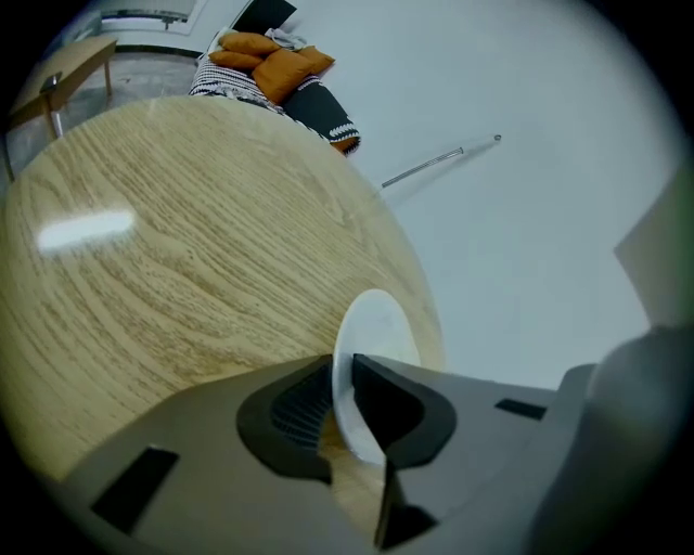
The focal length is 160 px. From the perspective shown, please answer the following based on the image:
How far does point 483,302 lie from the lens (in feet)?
1.773

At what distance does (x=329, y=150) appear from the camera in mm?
220

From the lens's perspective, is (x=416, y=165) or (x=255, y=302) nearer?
(x=255, y=302)

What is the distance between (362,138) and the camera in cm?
64.6

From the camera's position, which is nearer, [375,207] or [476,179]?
[375,207]

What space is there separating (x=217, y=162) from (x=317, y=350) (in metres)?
0.149

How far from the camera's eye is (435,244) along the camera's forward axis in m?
0.606

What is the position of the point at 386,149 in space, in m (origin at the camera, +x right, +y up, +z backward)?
(0.174, 0.566, -0.603)

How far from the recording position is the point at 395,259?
259 mm

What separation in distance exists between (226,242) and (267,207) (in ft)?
0.142

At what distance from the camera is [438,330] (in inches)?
12.94

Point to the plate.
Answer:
(375, 324)

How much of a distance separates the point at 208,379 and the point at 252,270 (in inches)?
2.39

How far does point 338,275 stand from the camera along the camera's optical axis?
0.142 metres

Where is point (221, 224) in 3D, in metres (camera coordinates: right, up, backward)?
(-0.073, 0.030, -0.079)

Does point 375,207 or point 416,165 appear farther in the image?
point 416,165

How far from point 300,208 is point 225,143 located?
0.085m

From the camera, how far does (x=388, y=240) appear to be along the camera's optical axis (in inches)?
10.47
